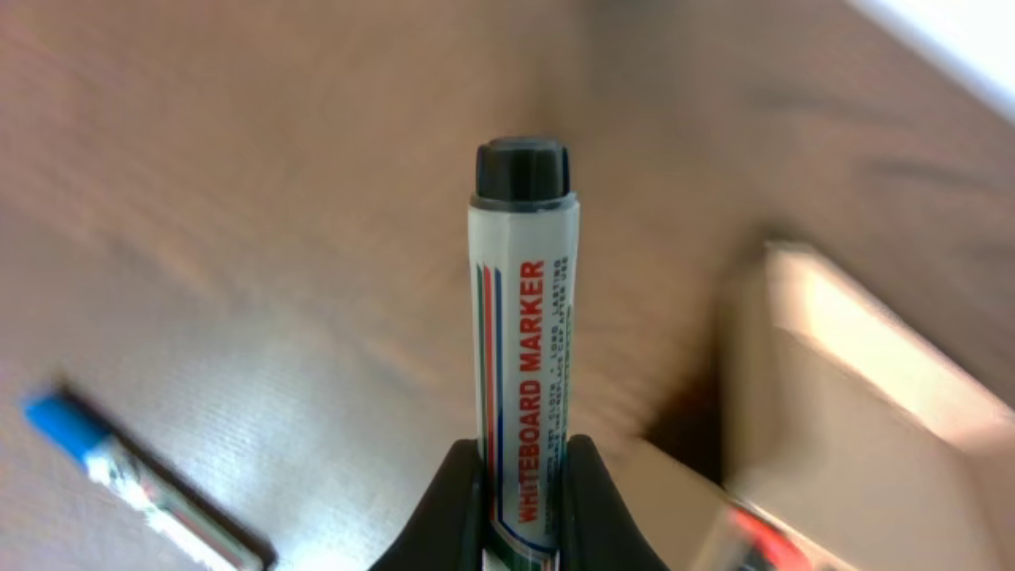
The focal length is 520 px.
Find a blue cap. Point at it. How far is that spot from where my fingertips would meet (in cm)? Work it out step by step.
Where the fingertips would meet: at (506, 469), depth ≈ 9.5 cm
Blue cap: at (54, 413), depth ≈ 23.5 cm
Ahead = object depth − fingertip depth = 23.5 − 9.5 = 14.0 cm
Right of the fingertips ≈ -21.0 cm
Down from the fingertips ≈ 2.5 cm
Distance = √(ahead² + right² + down²) = √(14.0² + (-21.0)² + 2.5²) = 25.4 cm
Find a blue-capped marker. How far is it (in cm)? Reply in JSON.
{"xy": [80, 433], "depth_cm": 23.6}
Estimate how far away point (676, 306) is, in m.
0.296
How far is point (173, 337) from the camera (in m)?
0.248
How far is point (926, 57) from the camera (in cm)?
32.1
